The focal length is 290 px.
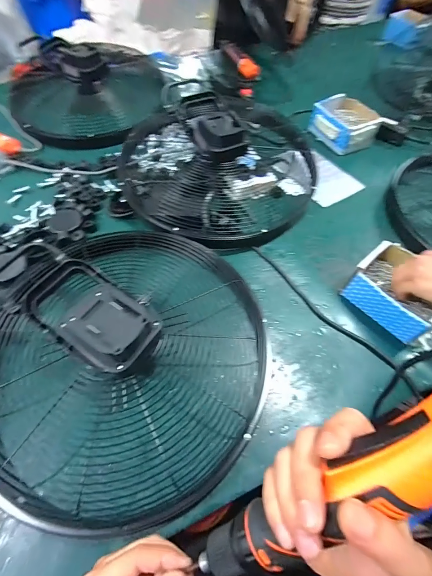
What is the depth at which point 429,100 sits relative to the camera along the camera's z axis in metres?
0.813

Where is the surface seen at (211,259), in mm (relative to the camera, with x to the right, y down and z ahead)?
(-8, -55, 546)

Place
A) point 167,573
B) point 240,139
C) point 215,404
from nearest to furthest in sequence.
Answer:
point 167,573, point 215,404, point 240,139

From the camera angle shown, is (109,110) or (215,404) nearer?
(215,404)

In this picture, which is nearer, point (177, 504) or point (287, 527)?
point (287, 527)

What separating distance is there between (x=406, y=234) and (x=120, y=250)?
1.861 ft

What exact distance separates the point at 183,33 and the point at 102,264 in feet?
8.221

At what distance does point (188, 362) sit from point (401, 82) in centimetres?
105.3

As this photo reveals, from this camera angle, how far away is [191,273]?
528 mm

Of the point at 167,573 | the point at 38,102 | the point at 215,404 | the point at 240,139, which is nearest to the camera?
the point at 167,573

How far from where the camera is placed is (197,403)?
423 mm

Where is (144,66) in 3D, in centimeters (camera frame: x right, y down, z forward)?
(-20.2, -62.3, 80.5)

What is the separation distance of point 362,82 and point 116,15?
1.525 m

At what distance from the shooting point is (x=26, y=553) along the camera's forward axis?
334 millimetres

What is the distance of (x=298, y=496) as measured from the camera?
0.581ft

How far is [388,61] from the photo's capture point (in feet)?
3.046

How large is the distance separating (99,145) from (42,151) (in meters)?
0.135

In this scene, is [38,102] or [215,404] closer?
[215,404]

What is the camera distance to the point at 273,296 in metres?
0.524

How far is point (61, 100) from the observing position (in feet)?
2.452

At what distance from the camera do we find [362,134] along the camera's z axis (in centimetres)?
71.0

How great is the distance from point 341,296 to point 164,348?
0.323 meters

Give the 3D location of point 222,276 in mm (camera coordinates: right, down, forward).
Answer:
(11, -21, 540)
